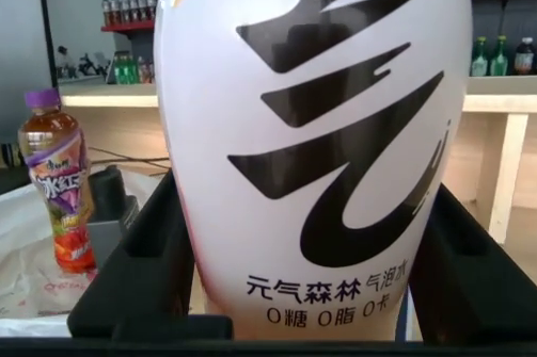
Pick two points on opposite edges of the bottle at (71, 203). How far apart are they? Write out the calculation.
Physical size ~ 21.4 cm
Opposite edges: (35, 91), (92, 268)
Size in pixels = sqrt((92 - 35)**2 + (268 - 91)**2) = 186 px
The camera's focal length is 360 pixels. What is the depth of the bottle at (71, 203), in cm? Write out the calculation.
Distance from the camera = focal length * physical size / size in pixels = 360 * 21.4 / 186 = 41.4 cm
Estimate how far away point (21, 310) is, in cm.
38.2
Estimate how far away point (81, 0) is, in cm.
303.3
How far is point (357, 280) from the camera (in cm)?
7.5
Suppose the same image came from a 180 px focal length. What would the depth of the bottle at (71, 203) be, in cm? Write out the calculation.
Distance from the camera = focal length * physical size / size in pixels = 180 * 21.4 / 186 = 20.7 cm
